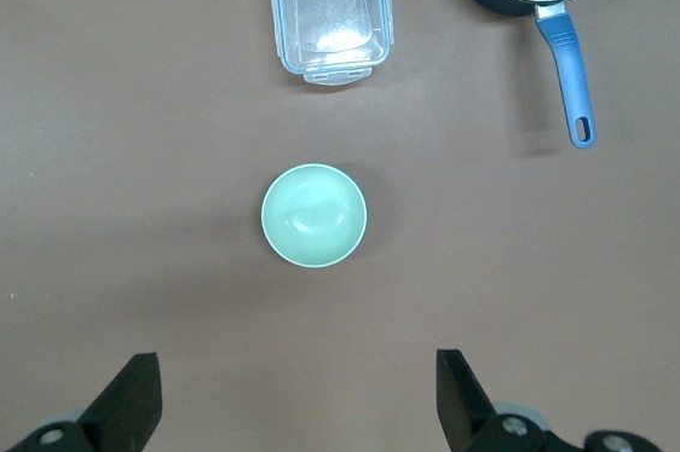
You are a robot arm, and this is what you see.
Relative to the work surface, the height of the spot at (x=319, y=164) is 20 millimeters.
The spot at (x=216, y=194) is 0 millimeters above the work surface.
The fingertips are 480 millimeters off the work surface.
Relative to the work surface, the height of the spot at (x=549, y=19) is 75 millimeters.
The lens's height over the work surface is 636 millimeters.
